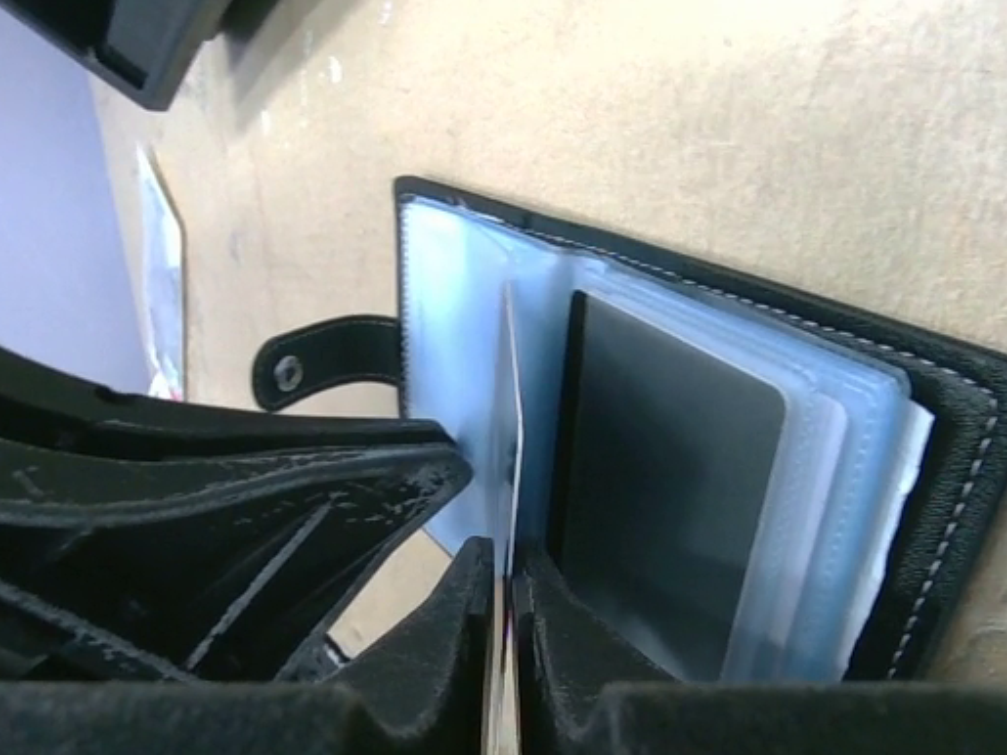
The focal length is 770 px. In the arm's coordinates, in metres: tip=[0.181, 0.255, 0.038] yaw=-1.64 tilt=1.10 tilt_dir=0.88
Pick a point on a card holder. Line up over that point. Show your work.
Card holder: pixel (984, 394)
Spot straight below the gripper: (583, 531)
Offset right in the image ≈ 0.071 m
Offset up in the image ≈ 0.044 m
Image right, in the arm's axes = (cos(yaw), sin(yaw)) = (cos(-1.64), sin(-1.64)) = (-0.069, -0.998)
Image up, in the arm's axes = (-sin(yaw), cos(yaw)) = (0.998, -0.069)
Move = offset right · image right + offset up · image up = 0.071 · (-0.069, -0.998) + 0.044 · (0.998, -0.069) = (0.039, -0.074) m
Target = tip + move = (0.181, 0.255) + (0.039, -0.074) = (0.220, 0.181) m
Distance to move = √(0.039² + (-0.074)²) = 0.084 m
Lined up before moving (within 0.02 m)? 0.084 ≥ 0.02, so no
